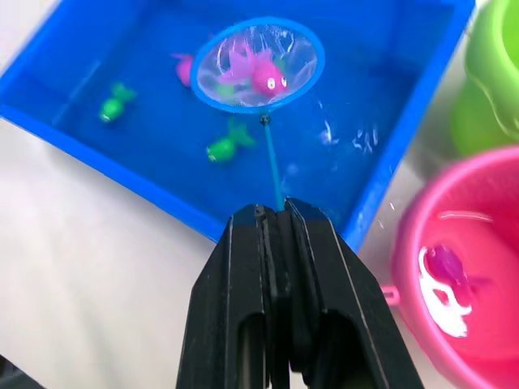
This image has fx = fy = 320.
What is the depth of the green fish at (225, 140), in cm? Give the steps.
Real span ≈ 3.4 cm
Edge pixels: (208, 152), (245, 129)
Span in pixels = √((245 - 208)² + (152 - 129)²) = 44 px
Distance = focal length · real span / span in pixels = 320 · 3.4 / 44 = 24.7 cm
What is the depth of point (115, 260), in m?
0.256
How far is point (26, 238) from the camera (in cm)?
28.0
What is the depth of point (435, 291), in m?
0.198
